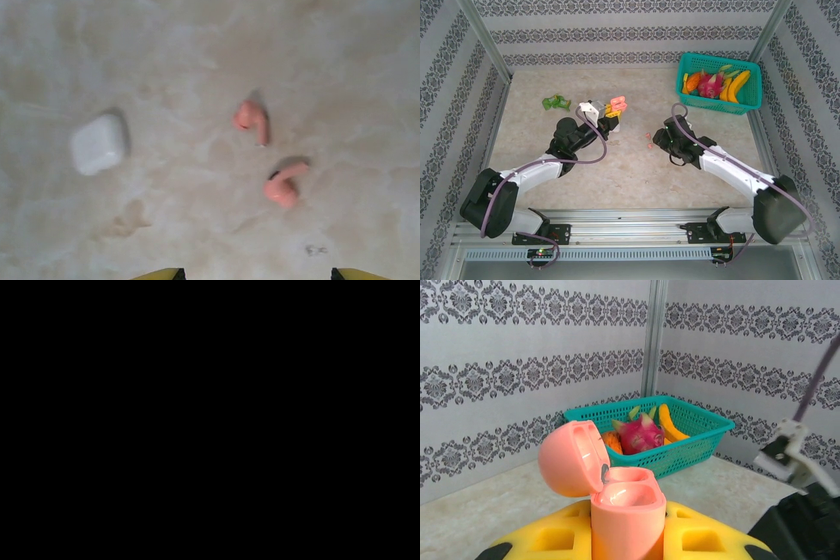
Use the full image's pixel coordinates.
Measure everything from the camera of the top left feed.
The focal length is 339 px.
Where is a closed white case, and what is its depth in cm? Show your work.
Position in the image: (100, 144)
Endpoints: (72, 157), (128, 129)
Apparent size = sqrt((128 - 72)^2 + (157 - 129)^2) = 63 px
Actual size ≈ 5.6 cm
Distance = focal length * actual size / apparent size = 339 * 5.6 / 63 = 30.1 cm
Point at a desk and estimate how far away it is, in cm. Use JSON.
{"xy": [412, 77], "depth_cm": 18.0}
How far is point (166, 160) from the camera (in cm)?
26.7
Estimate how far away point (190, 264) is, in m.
0.25
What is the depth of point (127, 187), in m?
0.29
